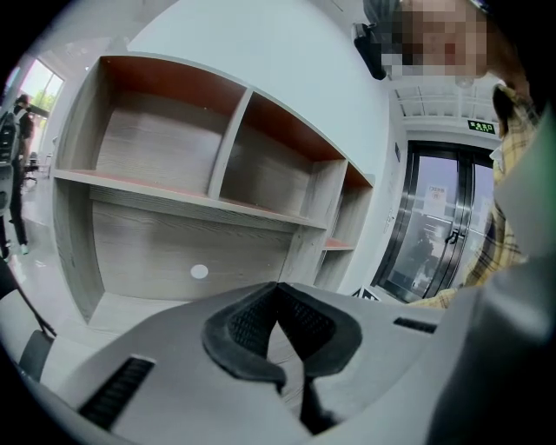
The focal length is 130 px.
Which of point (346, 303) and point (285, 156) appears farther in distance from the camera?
point (285, 156)

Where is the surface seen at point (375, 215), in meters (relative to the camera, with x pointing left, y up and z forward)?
(-0.908, 0.043, 1.035)

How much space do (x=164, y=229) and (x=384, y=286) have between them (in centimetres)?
255.7

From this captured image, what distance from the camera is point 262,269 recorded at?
45.6 cm

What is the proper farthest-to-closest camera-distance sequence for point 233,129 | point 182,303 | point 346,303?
1. point 182,303
2. point 233,129
3. point 346,303

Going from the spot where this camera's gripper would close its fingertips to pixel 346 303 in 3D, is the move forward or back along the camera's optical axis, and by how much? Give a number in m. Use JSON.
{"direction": "back", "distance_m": 0.047}

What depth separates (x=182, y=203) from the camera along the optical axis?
26.7cm

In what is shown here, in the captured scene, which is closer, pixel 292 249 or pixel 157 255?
pixel 157 255

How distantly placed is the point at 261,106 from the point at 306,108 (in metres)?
0.267

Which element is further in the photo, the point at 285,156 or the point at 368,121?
the point at 368,121

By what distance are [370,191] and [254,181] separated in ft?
1.621

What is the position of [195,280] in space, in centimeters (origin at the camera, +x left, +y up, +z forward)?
(24.4, -18.1, 34.1)

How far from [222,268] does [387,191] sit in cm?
156.6

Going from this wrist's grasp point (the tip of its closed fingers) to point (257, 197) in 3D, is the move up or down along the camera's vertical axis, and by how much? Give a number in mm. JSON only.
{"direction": "up", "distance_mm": 120}

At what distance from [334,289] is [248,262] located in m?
0.453

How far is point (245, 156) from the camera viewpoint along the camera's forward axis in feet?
1.066

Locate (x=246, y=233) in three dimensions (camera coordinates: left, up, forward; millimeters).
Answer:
(91, -38, 384)

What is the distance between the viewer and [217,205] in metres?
0.201

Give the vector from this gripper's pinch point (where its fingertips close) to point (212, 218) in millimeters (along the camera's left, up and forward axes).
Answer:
(172, 59, 206)

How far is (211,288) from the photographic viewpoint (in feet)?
1.222

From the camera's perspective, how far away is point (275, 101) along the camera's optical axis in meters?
0.198

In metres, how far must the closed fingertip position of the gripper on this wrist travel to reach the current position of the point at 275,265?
0.390

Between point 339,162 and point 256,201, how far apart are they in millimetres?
278

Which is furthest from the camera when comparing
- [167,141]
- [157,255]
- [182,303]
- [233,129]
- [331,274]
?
[331,274]

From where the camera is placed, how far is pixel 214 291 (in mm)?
379

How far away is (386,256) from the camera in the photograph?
161.5 centimetres

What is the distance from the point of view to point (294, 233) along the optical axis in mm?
476
